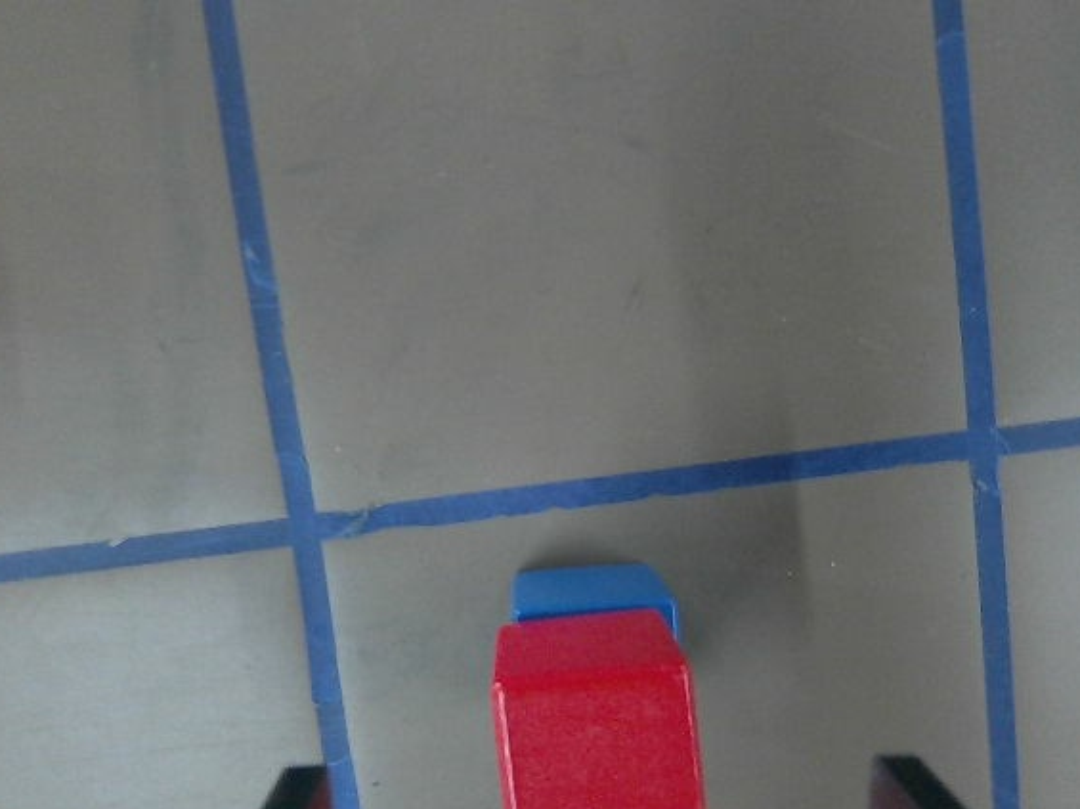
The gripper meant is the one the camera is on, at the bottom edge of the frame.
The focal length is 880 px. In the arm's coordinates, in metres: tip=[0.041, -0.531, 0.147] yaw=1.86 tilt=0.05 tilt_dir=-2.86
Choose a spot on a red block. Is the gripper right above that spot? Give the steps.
Red block: pixel (591, 689)
Spot straight below the gripper: (580, 693)
Offset right in the image ≈ 0.003 m
Offset up in the image ≈ 0.000 m
Image right, in the arm's axes = (cos(yaw), sin(yaw)) = (cos(1.86), sin(1.86)) = (-0.285, 0.958)
Image up, in the arm's axes = (-sin(yaw), cos(yaw)) = (-0.958, -0.285)
Move = offset right * image right + offset up * image up = 0.003 * (-0.285, 0.958) + 0.000 * (-0.958, -0.285) = (-0.001, 0.003) m
New position = tip + move = (0.041, -0.531) + (-0.001, 0.003) = (0.040, -0.528) m
Distance to move = sqrt((-0.001)^2 + 0.003^2) = 0.003 m
Lined up (within 0.02 m)? 0.003 < 0.02, so yes
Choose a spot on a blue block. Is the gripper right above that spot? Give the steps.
Blue block: pixel (553, 591)
Spot straight below the gripper: (580, 693)
Offset right in the image ≈ -0.005 m
Offset up in the image ≈ 0.012 m
Image right, in the arm's axes = (cos(yaw), sin(yaw)) = (cos(1.86), sin(1.86)) = (-0.285, 0.958)
Image up, in the arm's axes = (-sin(yaw), cos(yaw)) = (-0.958, -0.285)
Move = offset right * image right + offset up * image up = -0.005 * (-0.285, 0.958) + 0.012 * (-0.958, -0.285) = (-0.010, -0.008) m
New position = tip + move = (0.041, -0.531) + (-0.010, -0.008) = (0.031, -0.539) m
Distance to move = sqrt((-0.010)^2 + (-0.008)^2) = 0.013 m
Lined up (within 0.02 m)? 0.013 < 0.02, so yes
